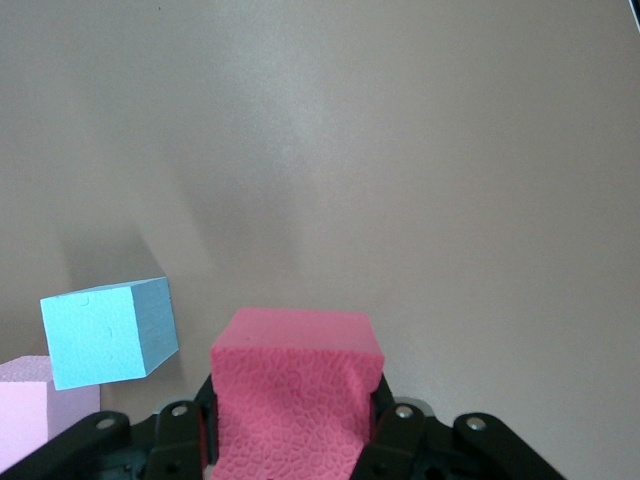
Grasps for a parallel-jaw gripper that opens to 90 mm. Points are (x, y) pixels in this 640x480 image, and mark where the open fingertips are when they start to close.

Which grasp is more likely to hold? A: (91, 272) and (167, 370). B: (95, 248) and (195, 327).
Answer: A

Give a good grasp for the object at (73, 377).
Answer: [[64, 291], [168, 364]]

